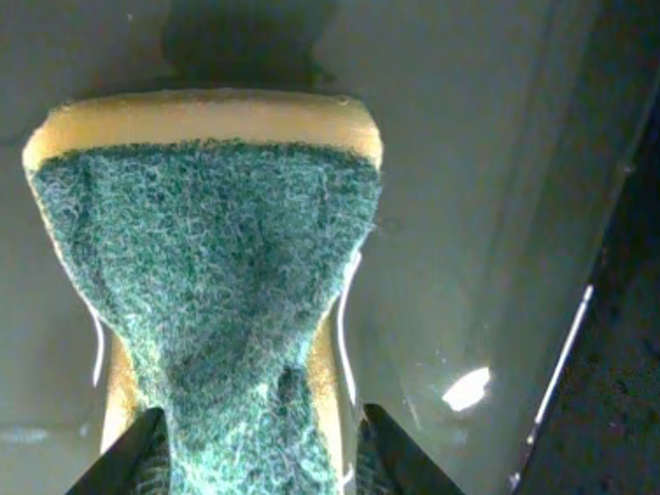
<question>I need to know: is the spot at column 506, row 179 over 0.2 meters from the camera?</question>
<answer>No</answer>
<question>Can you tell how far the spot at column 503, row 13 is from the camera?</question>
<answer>About 10 centimeters</answer>
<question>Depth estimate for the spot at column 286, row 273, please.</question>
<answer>About 9 centimeters</answer>
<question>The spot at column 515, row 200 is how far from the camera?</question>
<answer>About 12 centimeters</answer>
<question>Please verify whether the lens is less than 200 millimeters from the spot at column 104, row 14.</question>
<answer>Yes</answer>
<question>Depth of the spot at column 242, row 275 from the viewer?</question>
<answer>About 9 centimeters</answer>
